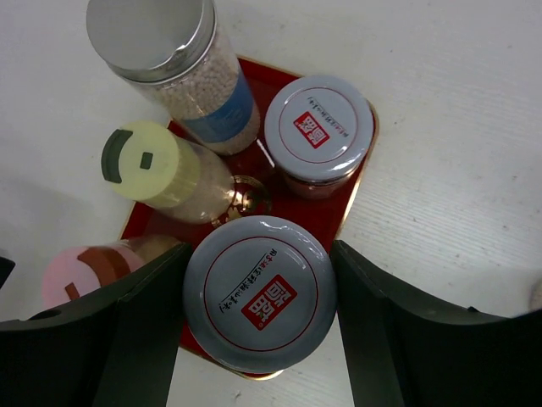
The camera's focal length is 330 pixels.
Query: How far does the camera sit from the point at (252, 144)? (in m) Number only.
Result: 0.292
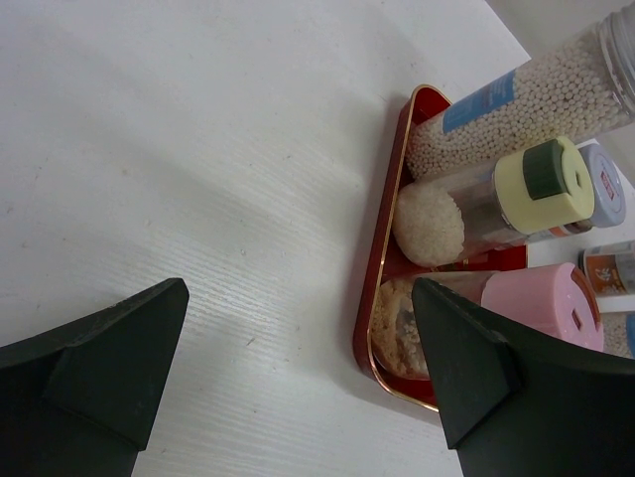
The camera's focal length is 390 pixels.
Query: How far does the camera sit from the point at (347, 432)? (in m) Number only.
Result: 0.214
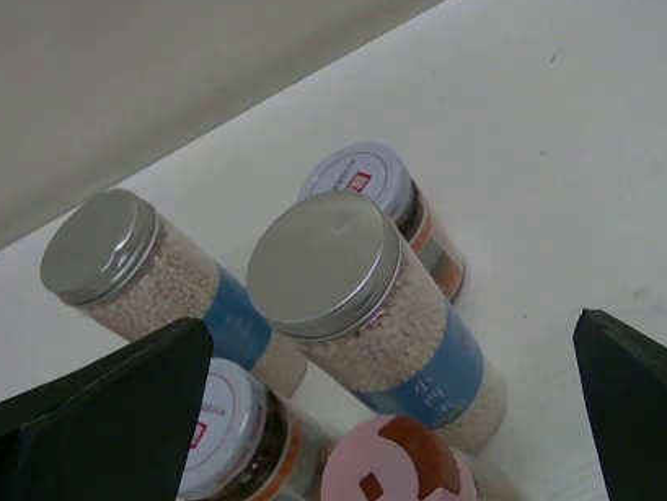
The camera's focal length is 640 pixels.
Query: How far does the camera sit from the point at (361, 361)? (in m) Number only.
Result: 0.238
